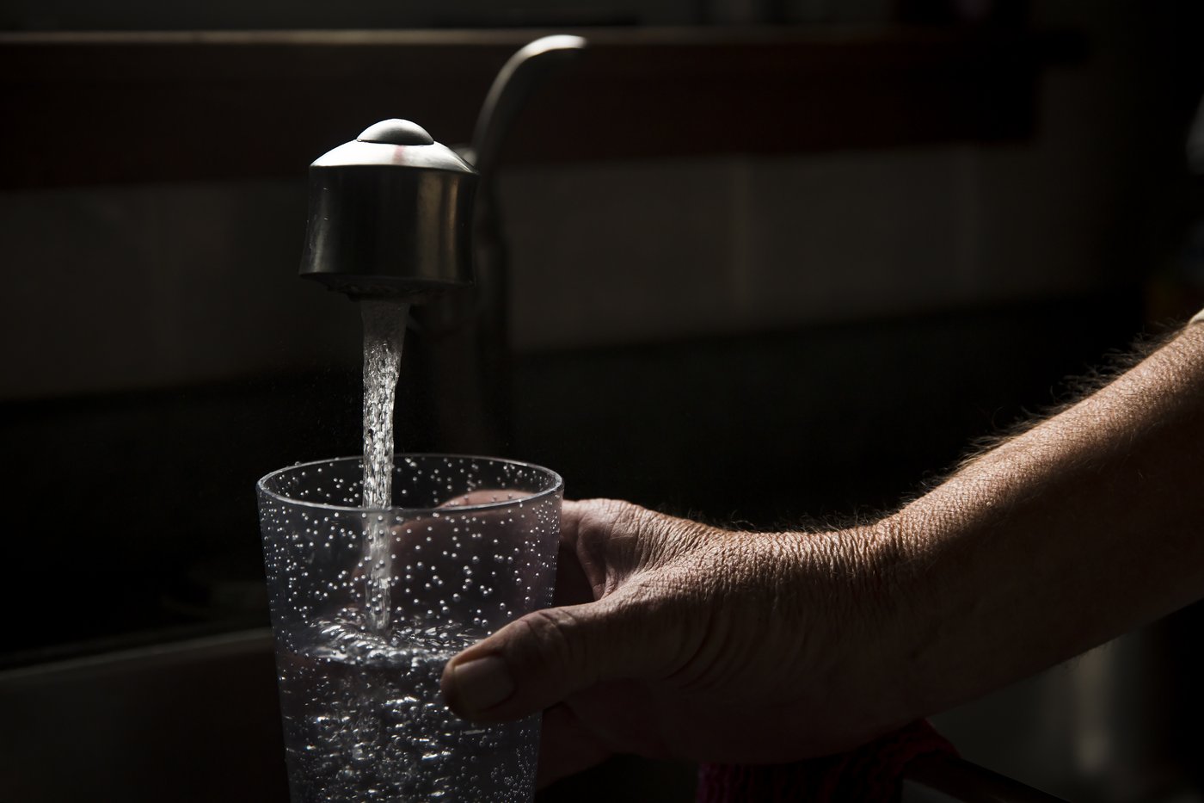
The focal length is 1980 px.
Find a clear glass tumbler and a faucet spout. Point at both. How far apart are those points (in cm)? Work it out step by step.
Clear glass tumbler: at (401, 621), depth ≈ 58.4 cm
Faucet spout: at (391, 216), depth ≈ 57.4 cm
Difference in the image plane ≈ 11.9 cm
Depth difference = 58.4 - 57.4 = 1.0 cm
Total distance = √(difference in the image plane² + depth difference²) = √(11.9² + 1.0²) = 11.9 cm
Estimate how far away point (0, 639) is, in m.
0.800
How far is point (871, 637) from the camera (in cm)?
67.8
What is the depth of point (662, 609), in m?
0.611
